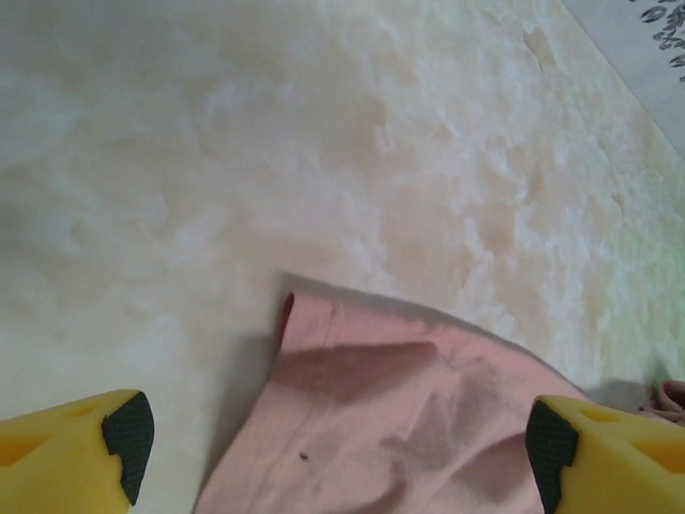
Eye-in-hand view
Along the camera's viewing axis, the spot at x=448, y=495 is 0.195 m out.
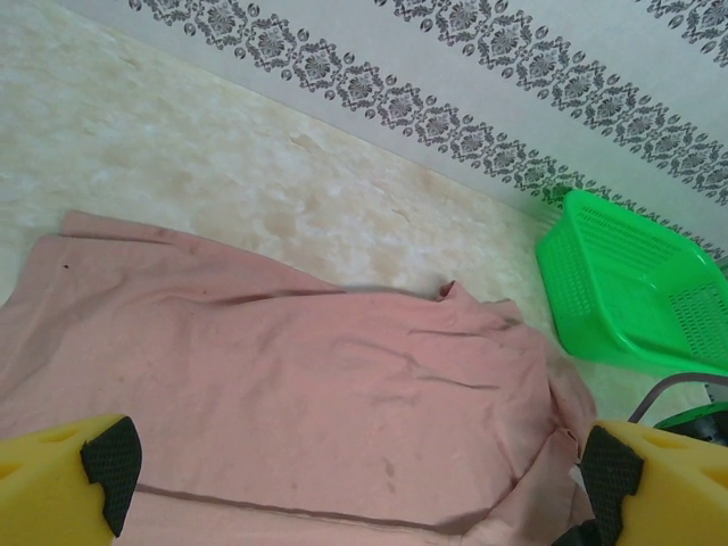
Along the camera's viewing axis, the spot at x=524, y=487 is 0.463 m out.
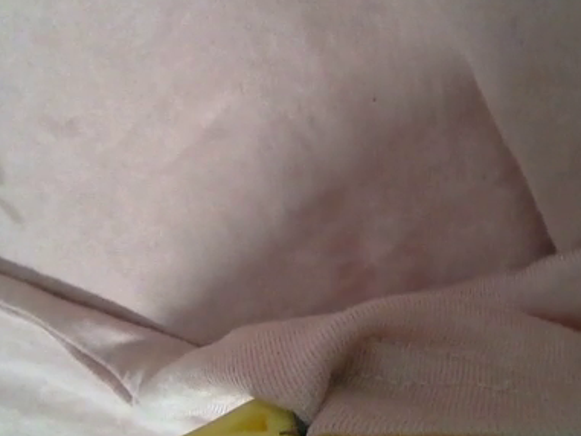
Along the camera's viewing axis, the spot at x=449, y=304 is 0.105 m out.
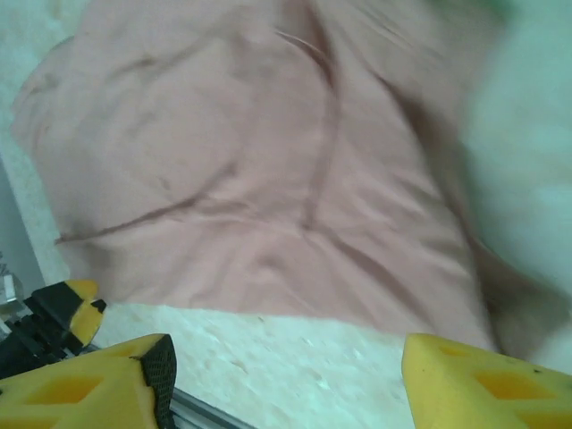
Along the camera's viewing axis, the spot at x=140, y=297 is 0.472 m out.
